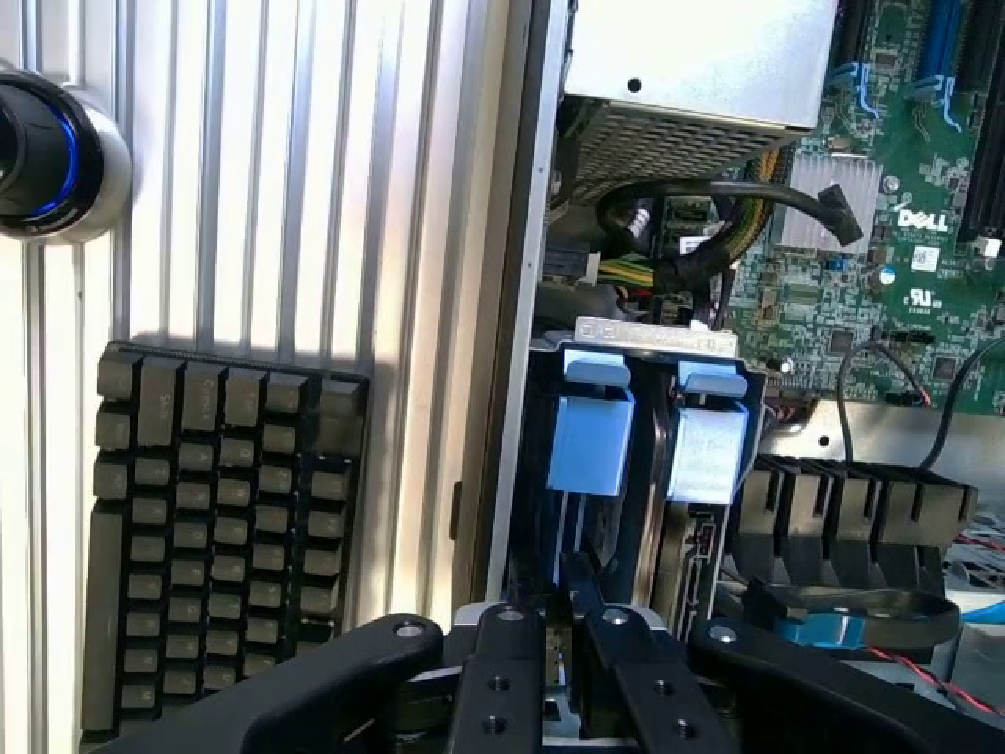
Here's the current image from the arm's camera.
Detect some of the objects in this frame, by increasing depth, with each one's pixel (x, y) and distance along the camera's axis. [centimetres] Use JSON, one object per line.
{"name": "black power connector cable", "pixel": [831, 208], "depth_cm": 22.0}
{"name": "black keyboard", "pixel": [225, 490], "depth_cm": 28.1}
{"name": "silver heat sink", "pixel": [859, 179], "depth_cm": 28.4}
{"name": "green motherboard", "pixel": [933, 296], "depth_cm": 30.3}

